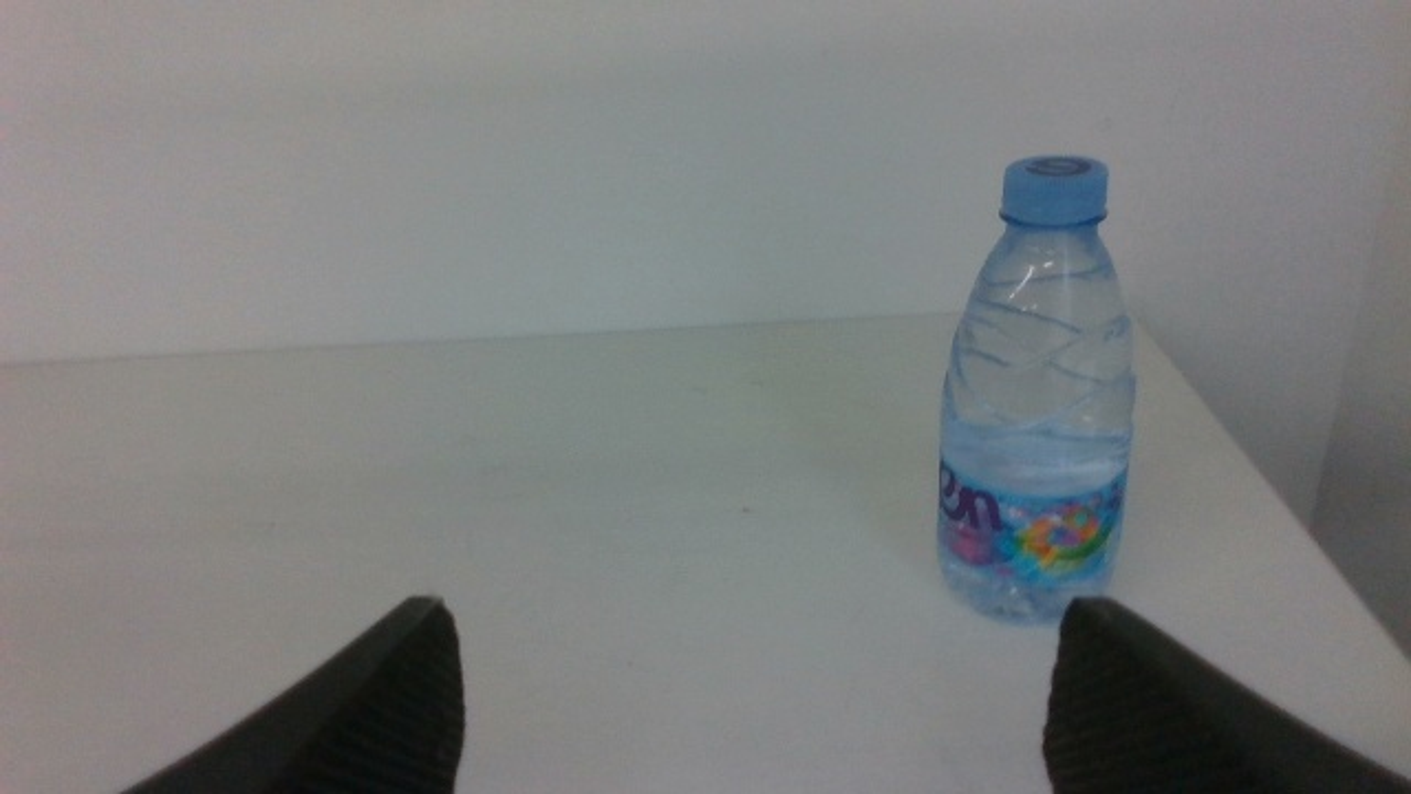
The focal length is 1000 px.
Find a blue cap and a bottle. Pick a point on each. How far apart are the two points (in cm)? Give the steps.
Blue cap: pixel (1054, 184), depth ≈ 31.3 cm
Bottle: pixel (1041, 382), depth ≈ 33.6 cm
Offset in the image plane ≈ 6.2 cm
Depth offset = 33.6 − 31.3 = 2.3 cm
Distance = √(offset in the image plane² + depth offset²) = √(6.2² + 2.3²) = 6.6 cm
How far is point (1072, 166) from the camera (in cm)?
32.1
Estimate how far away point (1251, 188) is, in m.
0.587
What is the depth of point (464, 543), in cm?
45.9
